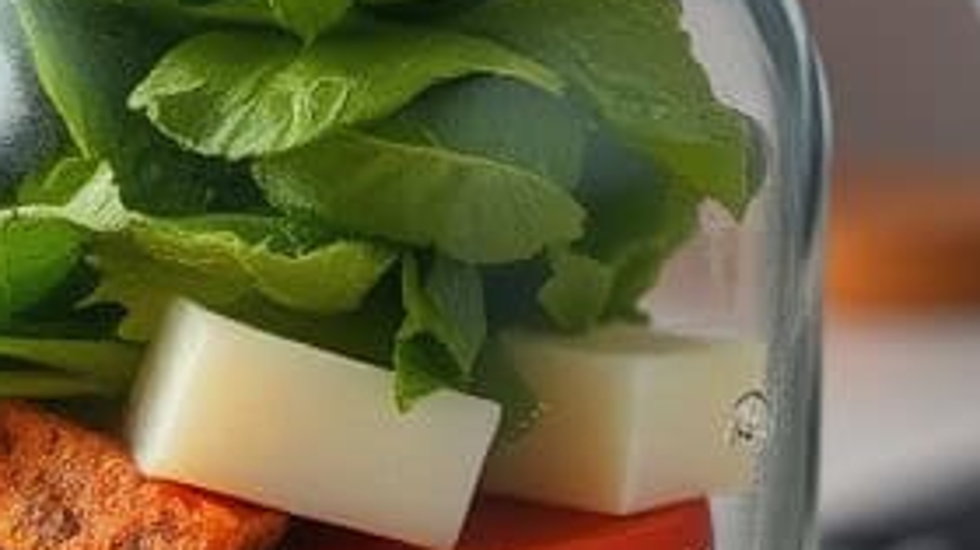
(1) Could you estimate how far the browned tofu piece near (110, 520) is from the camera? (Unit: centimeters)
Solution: 56.3 cm.
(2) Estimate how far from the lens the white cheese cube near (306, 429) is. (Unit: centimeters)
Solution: 56.2 cm.
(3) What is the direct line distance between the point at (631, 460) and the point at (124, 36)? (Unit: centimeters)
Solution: 4.8 cm.
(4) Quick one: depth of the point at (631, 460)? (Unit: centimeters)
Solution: 58.0 cm.
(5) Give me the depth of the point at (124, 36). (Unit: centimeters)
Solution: 57.3 cm.
